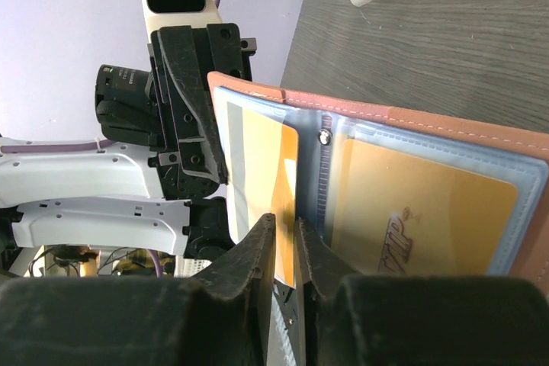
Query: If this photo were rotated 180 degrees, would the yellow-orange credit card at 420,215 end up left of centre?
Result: yes
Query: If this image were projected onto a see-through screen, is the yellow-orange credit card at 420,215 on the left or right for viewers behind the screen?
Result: left
